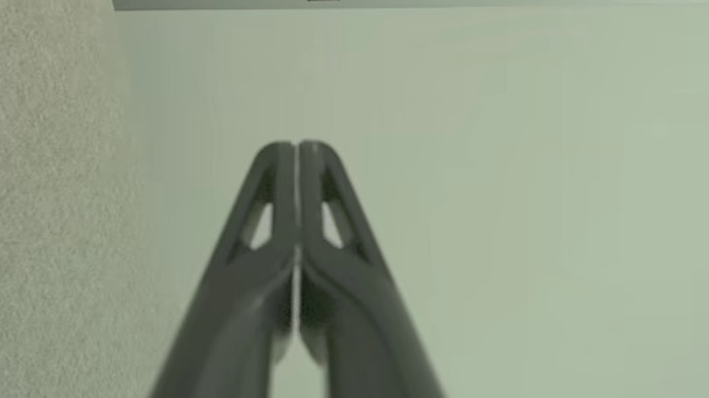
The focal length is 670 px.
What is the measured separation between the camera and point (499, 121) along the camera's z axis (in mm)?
824

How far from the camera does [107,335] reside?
365 millimetres

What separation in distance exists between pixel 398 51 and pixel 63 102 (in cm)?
50.2

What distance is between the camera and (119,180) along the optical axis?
385 mm

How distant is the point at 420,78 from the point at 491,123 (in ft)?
0.37

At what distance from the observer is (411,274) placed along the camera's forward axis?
97.9 centimetres

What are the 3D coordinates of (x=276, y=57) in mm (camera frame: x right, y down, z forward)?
(-87, -163, 745)

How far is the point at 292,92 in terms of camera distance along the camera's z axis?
775mm

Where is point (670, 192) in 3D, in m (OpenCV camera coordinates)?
(0.401, -0.011, 0.893)

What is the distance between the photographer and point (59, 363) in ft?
1.01

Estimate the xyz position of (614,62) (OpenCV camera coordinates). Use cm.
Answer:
(29.4, -15.8, 77.3)

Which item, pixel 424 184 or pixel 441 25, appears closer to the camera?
pixel 441 25

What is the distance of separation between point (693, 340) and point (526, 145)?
46.0 centimetres

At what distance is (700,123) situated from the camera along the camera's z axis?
83.1cm

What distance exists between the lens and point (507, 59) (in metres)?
0.77

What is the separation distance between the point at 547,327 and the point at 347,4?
2.008 feet

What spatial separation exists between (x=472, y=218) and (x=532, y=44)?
0.853ft

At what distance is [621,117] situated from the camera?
0.83m

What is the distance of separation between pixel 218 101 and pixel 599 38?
43.7 cm
